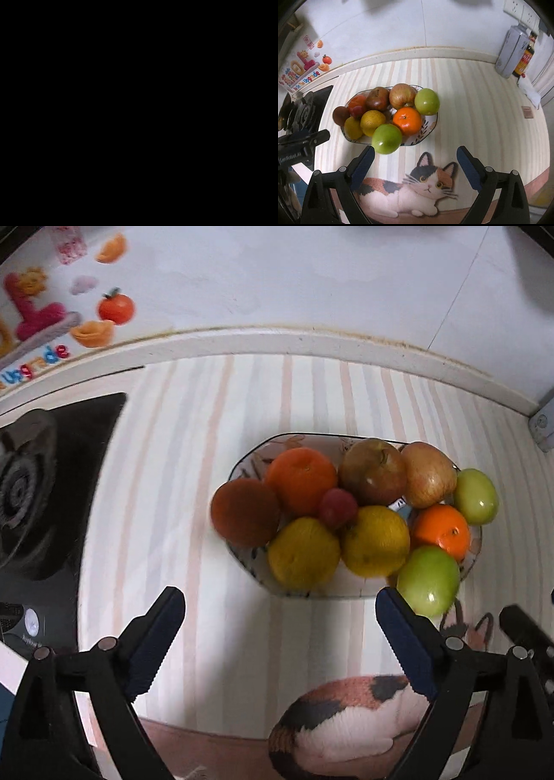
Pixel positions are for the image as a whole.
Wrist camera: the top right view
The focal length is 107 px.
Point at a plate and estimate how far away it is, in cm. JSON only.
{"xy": [429, 127], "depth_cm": 23.2}
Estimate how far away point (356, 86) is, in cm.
34.5
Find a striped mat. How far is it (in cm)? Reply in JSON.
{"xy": [476, 107], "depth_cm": 25.9}
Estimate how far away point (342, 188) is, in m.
0.05
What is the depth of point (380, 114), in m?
0.22
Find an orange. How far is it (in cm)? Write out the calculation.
Pixel: (407, 121)
Opposite edges: (398, 109), (418, 132)
Size in the image = sqrt((418 - 398)^2 + (132 - 109)^2) = 30 px
True size: about 6.2 cm
Distance from the camera = focal length * true size / size in the image = 107 * 6.2 / 30 = 22.1 cm
